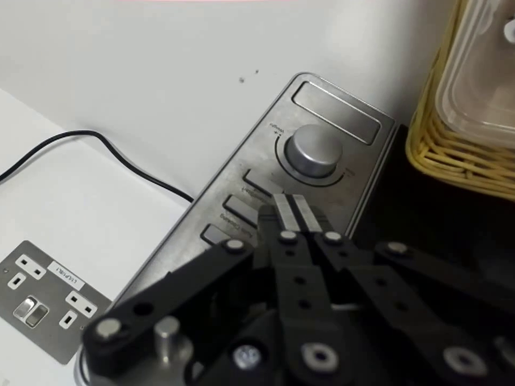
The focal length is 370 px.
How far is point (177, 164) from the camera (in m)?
0.47
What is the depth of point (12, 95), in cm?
59.2
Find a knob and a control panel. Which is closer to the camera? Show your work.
Knob: pixel (314, 150), depth ≈ 21.2 cm
Control panel: pixel (183, 249), depth ≈ 17.6 cm
Comparison: 17.6 < 21.2
Closer: control panel
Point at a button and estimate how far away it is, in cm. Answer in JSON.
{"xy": [239, 208], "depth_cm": 19.4}
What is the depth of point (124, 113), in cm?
46.0
